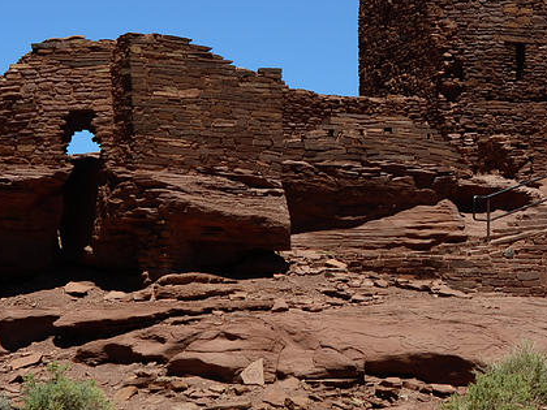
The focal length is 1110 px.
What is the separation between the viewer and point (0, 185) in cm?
1831

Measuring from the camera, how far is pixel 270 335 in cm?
1580

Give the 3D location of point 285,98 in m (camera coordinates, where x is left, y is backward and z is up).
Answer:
(-0.22, -20.06, 1.92)

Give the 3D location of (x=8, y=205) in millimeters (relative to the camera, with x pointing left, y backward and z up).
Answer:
(4511, -18653, -4)

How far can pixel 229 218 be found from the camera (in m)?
18.0

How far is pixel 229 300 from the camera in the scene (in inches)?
666

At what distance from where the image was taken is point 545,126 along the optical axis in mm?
24062

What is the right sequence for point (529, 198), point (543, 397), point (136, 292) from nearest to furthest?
point (543, 397), point (136, 292), point (529, 198)

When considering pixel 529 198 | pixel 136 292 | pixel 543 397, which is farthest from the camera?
pixel 529 198

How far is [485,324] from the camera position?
16.4m

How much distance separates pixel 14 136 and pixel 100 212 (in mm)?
2067

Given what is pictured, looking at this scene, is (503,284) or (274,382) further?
(503,284)

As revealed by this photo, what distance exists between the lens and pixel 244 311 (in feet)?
54.7

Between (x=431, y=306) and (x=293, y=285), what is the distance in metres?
2.16

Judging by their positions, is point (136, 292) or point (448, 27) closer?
point (136, 292)

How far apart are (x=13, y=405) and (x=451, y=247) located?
801 centimetres

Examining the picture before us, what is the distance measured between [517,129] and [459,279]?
248 inches

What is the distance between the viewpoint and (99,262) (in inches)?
739

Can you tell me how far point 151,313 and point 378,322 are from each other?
3383 millimetres

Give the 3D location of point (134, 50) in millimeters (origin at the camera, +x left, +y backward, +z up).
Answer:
(2280, -18126, 2552)

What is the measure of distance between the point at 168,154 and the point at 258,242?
208cm

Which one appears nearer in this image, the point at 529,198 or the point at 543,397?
the point at 543,397

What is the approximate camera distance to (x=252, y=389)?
1492 cm
